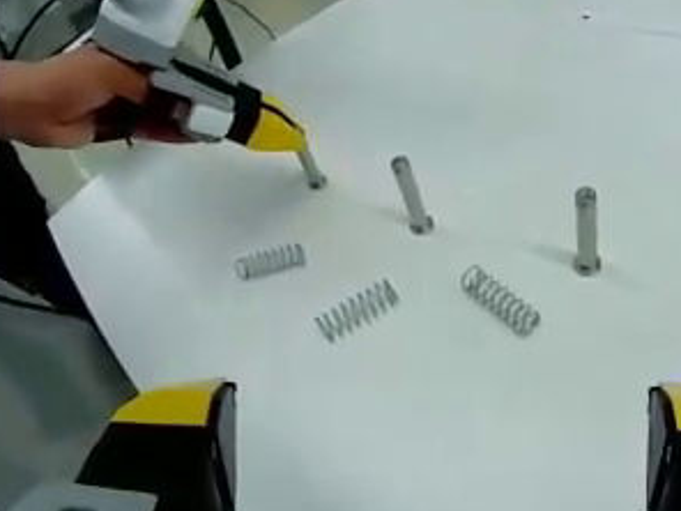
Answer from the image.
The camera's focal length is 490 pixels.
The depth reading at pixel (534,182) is 321 mm.
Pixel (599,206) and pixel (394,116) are 228 mm apart.
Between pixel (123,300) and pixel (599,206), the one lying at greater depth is pixel (123,300).
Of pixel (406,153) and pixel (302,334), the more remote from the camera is pixel (406,153).
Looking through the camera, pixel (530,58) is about 440 mm away.
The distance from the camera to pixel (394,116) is 450 mm.
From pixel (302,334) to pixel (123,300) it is 194 mm.
